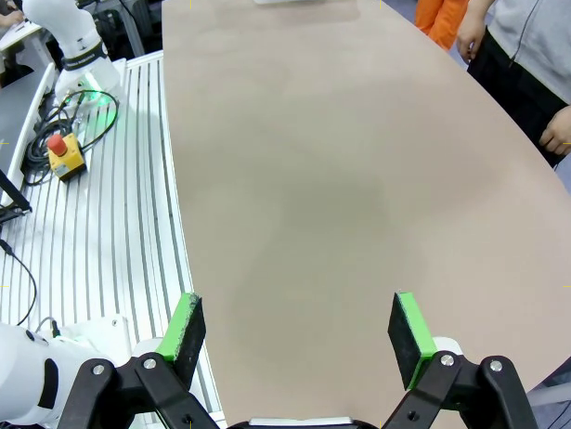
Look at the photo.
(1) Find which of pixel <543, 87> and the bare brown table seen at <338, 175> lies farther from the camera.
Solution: Pixel <543, 87> is further.
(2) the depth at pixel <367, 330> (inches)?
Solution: Close to 13 inches.
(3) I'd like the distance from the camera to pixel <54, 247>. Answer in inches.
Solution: The depth is 22 inches.
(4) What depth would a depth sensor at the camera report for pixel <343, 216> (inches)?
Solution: About 16 inches from the camera.
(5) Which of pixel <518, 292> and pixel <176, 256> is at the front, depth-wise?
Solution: Pixel <518, 292> sits closer.
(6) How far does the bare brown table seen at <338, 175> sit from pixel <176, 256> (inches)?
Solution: Straight line: 12 inches.
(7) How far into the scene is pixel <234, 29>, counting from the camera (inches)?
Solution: Looks like 27 inches.
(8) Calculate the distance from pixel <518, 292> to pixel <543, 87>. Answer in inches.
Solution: Around 21 inches.
